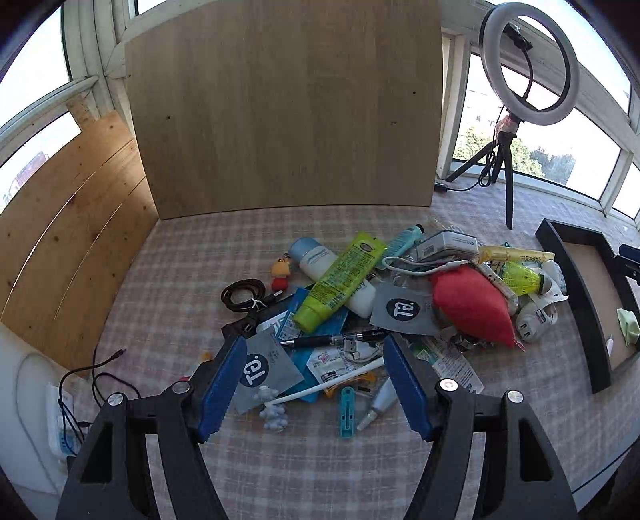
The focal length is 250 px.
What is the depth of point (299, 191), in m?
0.410
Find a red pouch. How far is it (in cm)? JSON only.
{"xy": [473, 306], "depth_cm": 19.5}
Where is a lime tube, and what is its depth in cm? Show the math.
Position in the image: (340, 282)
Edges: (325, 272), (352, 295)
Apparent size = √((352 - 325)² + (295 - 272)²) = 35 px
Real size ≈ 4.3 cm
Depth = focal length × real size / apparent size = 250 × 4.3 / 35 = 30.7 cm
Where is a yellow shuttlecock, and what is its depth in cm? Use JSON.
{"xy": [524, 277], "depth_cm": 22.7}
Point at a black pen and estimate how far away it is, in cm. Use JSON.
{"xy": [331, 340], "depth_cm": 24.9}
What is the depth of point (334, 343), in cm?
24.9
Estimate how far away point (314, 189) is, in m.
0.407
